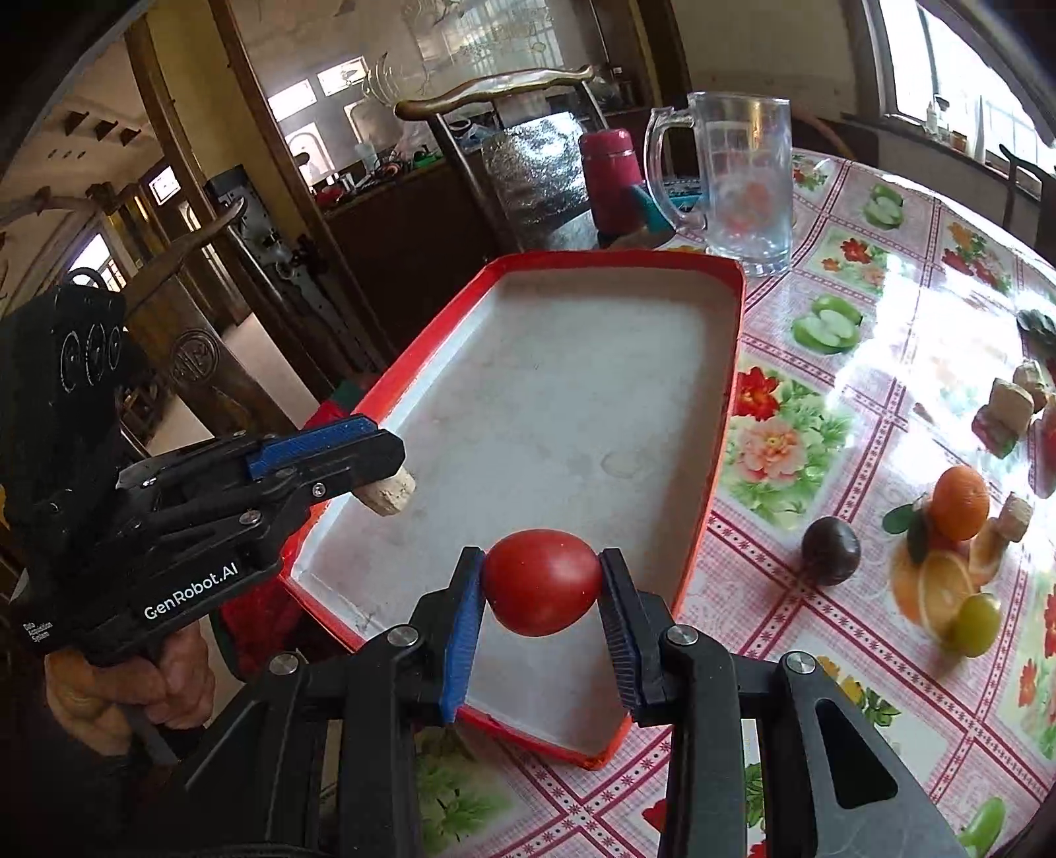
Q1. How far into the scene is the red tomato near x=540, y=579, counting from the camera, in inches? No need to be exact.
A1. It's 4 in away.

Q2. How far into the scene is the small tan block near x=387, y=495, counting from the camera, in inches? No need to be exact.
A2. It's 6 in away.

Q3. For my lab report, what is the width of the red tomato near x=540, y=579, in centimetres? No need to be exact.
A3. Around 3 cm, I'd say.

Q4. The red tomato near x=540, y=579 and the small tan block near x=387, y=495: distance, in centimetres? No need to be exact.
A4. It's about 9 cm.

